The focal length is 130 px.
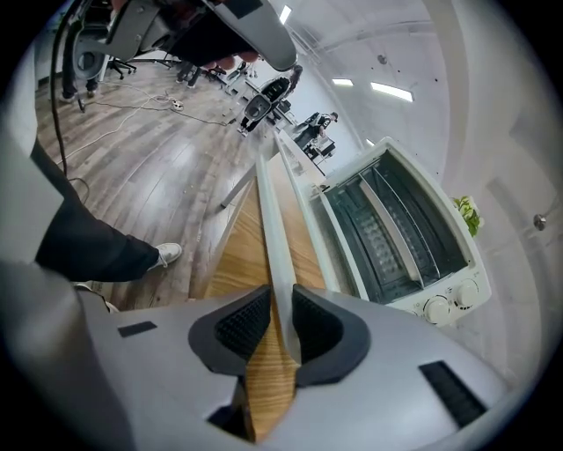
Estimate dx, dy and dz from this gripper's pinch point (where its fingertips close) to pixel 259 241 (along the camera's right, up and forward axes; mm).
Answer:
(-19, 31, 45)

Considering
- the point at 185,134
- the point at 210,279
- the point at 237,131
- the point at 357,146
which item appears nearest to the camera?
the point at 210,279

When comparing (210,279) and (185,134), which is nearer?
(210,279)

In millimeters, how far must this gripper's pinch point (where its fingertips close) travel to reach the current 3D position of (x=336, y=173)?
338

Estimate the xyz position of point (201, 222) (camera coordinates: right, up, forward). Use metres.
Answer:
(-0.592, 0.000, 0.879)

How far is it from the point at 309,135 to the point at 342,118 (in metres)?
3.188

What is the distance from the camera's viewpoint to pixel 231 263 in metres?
0.112

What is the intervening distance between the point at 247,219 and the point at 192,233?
862 millimetres

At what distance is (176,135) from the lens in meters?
1.014

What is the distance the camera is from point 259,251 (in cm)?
14.3

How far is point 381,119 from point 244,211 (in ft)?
20.186

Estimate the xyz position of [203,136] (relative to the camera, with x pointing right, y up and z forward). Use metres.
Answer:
(-0.962, 1.039, 1.321)

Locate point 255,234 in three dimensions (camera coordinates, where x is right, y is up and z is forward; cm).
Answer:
(-3.1, -1.4, 15.1)

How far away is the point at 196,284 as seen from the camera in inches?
26.22

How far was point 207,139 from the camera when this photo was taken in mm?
1355

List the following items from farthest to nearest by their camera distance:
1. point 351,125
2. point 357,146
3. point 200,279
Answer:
1. point 357,146
2. point 351,125
3. point 200,279

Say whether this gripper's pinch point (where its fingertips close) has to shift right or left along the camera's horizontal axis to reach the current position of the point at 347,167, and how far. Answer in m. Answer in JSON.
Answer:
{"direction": "right", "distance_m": 0.181}

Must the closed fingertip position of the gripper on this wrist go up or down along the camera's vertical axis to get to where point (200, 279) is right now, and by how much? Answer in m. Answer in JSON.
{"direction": "down", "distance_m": 0.294}

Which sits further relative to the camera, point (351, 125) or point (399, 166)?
point (351, 125)

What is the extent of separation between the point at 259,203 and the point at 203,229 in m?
0.879

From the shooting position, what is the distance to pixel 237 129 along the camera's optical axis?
2090 millimetres

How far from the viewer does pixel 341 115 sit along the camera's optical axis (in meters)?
4.372

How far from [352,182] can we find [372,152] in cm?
9.8

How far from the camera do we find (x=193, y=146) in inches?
44.68

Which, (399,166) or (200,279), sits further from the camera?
(200,279)

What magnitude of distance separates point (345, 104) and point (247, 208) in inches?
261.80

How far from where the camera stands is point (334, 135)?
4867 millimetres
